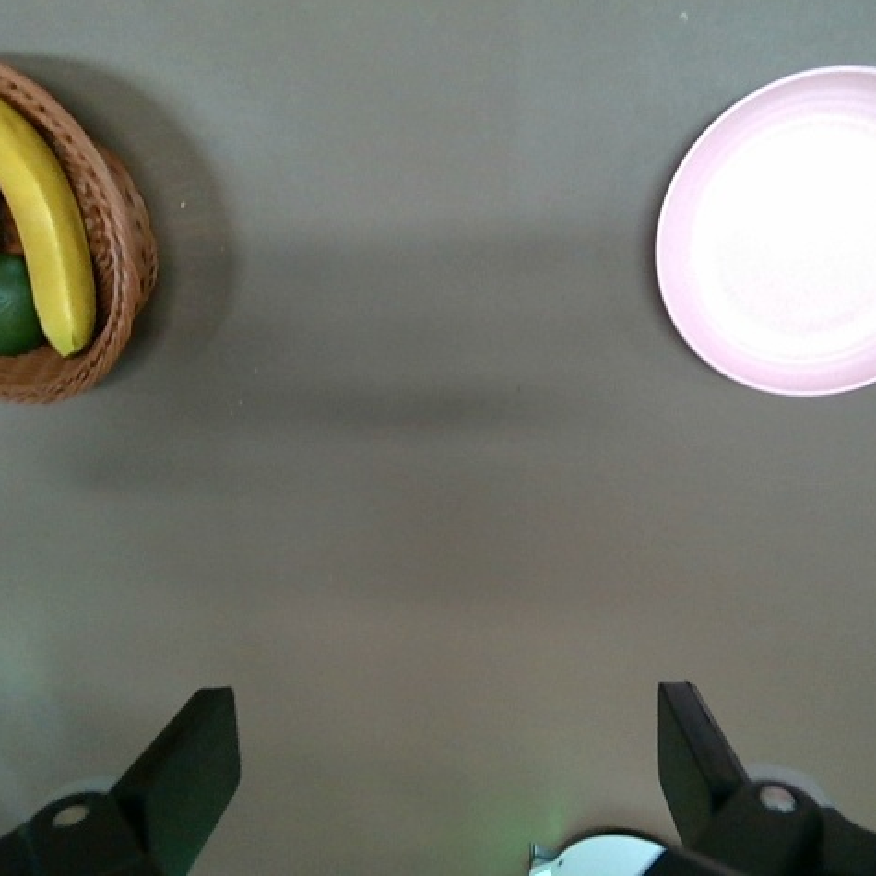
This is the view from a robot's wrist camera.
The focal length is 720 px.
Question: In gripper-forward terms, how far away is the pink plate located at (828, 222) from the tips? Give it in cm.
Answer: 30.2 centimeters

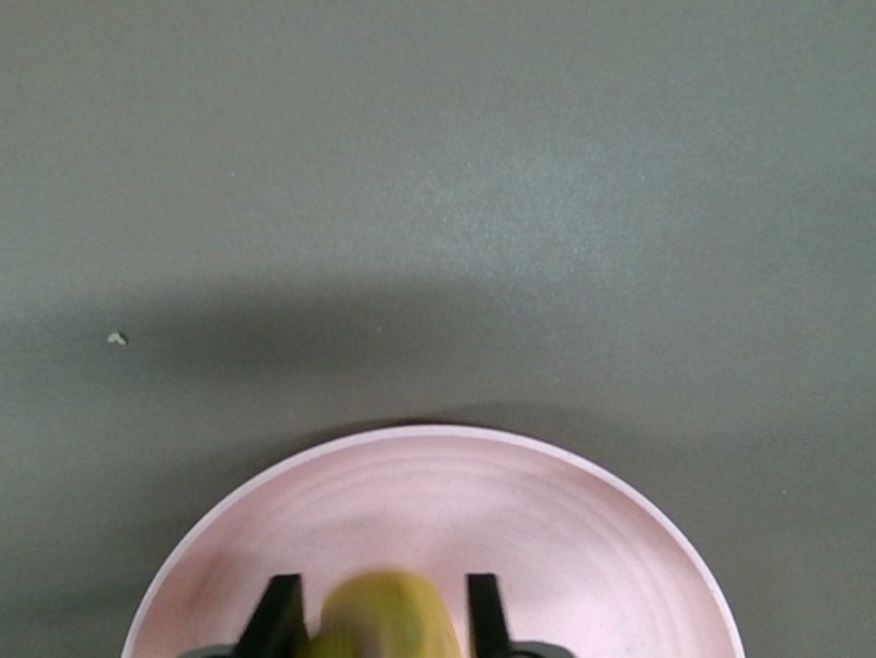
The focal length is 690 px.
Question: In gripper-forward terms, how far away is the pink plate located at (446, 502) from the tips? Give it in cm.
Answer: 5.9 centimeters

